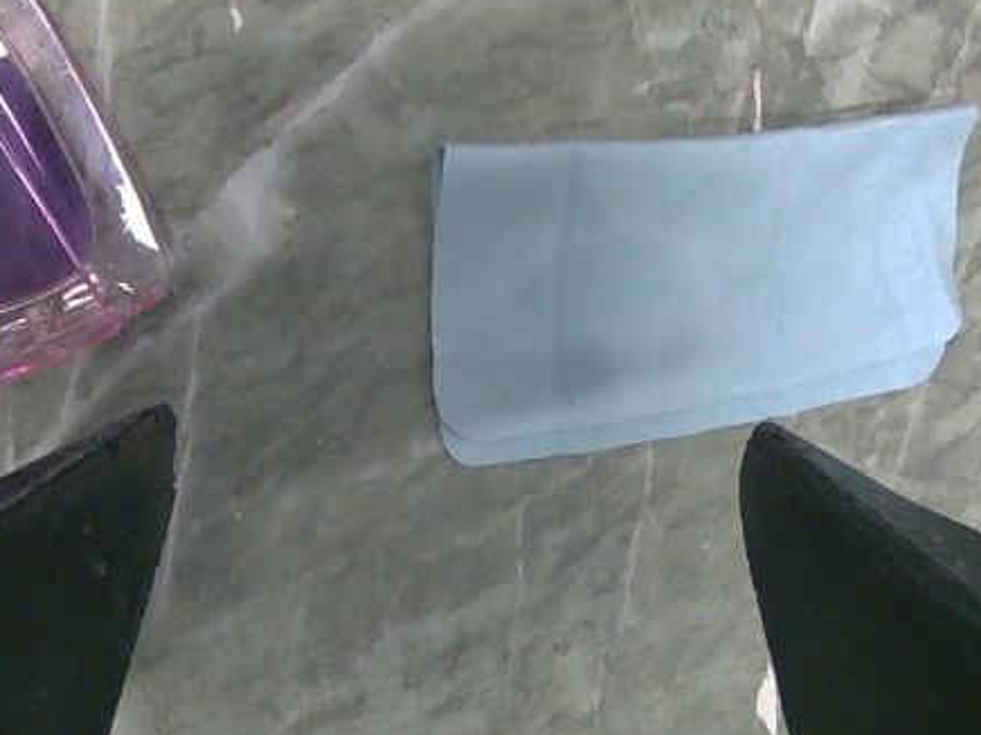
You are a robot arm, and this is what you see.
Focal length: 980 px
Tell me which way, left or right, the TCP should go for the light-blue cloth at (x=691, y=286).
right
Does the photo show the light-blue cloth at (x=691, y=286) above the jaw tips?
yes
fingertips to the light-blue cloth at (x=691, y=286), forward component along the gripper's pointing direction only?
59 mm
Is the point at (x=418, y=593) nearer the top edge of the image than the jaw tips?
no
